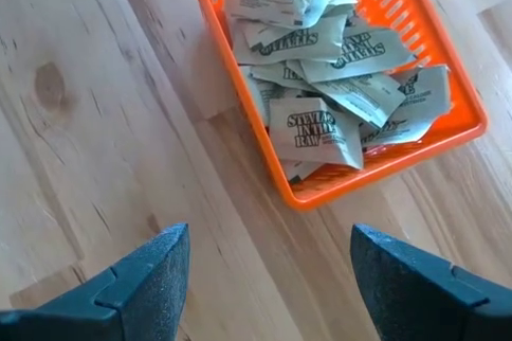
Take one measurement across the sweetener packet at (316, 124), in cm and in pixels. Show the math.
Actual span ≈ 3.4 cm
Endpoints: (316, 97), (316, 161)
Apparent span = 161 - 97 = 64 px
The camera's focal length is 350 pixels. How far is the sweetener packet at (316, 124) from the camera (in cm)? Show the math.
Distance = focal length × actual span / apparent span = 350 × 3.4 / 64 = 18.6 cm
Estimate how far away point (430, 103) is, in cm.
17.8
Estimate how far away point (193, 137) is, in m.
0.211
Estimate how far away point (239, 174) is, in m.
0.211
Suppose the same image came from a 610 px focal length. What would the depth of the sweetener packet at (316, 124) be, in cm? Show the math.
Distance = focal length × actual span / apparent span = 610 × 3.4 / 64 = 32.4 cm
